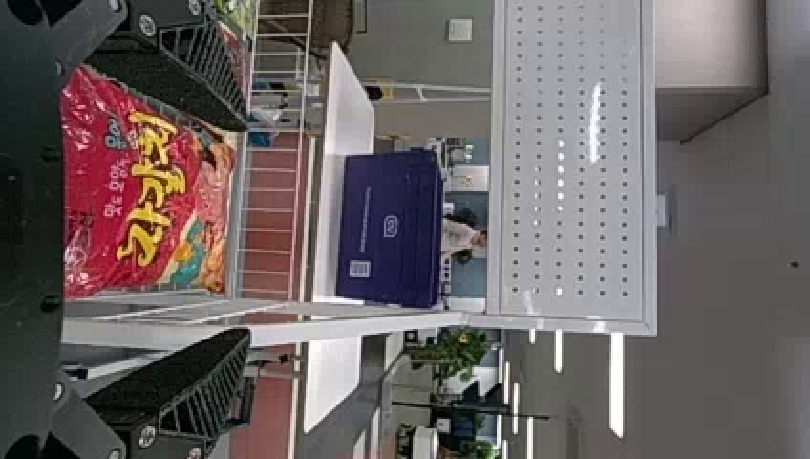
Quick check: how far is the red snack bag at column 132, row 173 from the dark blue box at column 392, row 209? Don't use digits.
one hundred nine centimetres
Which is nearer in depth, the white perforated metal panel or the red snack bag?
the red snack bag
